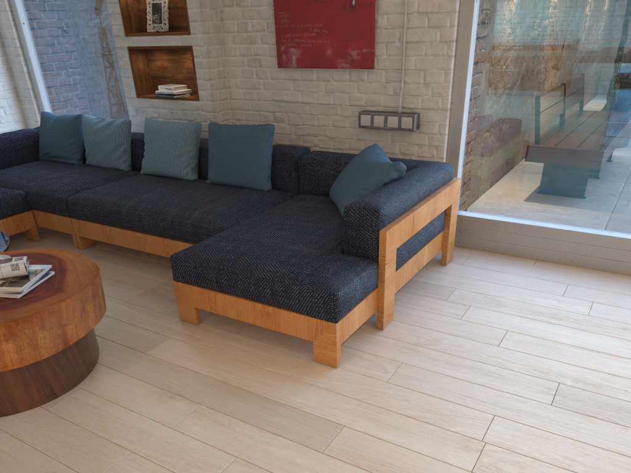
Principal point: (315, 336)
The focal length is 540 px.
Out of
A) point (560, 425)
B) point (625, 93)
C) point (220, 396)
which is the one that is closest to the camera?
point (560, 425)

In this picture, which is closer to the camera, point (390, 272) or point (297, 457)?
point (297, 457)

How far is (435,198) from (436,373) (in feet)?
3.58

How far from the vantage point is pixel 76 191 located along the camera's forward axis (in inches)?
152

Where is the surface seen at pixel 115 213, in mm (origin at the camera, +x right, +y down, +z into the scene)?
(-1312, -808, 3524)

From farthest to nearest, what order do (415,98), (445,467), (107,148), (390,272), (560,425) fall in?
1. (107,148)
2. (415,98)
3. (390,272)
4. (560,425)
5. (445,467)

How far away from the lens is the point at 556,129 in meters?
3.16

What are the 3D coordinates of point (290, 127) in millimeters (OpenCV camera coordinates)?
(-184, -1549, 3971)

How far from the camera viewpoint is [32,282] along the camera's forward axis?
7.52ft

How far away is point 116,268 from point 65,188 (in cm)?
79

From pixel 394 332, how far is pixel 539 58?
180 cm

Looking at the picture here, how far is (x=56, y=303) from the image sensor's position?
2.18 metres

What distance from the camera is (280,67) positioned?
3758 mm

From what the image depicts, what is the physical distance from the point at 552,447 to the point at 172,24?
402 cm

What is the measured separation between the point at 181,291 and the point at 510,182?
2.17m

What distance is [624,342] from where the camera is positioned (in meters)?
2.61

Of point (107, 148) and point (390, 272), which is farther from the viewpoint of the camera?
point (107, 148)

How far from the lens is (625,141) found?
3.00m

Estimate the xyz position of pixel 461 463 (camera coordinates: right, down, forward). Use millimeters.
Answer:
(528, 460, 1946)

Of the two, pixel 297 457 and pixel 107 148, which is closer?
pixel 297 457

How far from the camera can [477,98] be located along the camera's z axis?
330 centimetres

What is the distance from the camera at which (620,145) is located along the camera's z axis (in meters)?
3.02

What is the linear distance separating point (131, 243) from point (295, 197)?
45.0 inches
